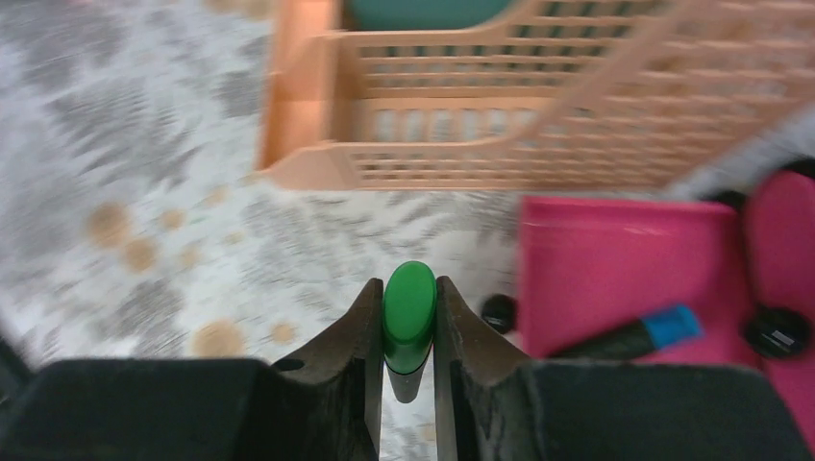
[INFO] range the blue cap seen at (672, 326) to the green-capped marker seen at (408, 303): 250 mm
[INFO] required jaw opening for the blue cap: 23 mm
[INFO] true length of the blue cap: 34 mm
